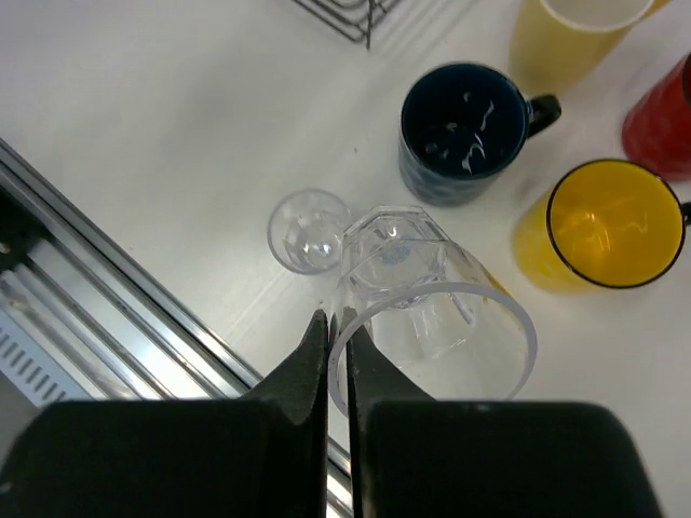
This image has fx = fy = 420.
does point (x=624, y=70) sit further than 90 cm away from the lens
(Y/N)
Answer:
N
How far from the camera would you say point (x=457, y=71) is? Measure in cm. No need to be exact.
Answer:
about 30 cm
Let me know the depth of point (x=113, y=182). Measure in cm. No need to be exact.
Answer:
about 40 cm
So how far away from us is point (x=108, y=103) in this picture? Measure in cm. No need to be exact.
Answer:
about 41 cm
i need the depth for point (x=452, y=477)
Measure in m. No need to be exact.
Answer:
about 0.03 m
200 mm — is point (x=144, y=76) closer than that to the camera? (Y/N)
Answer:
N
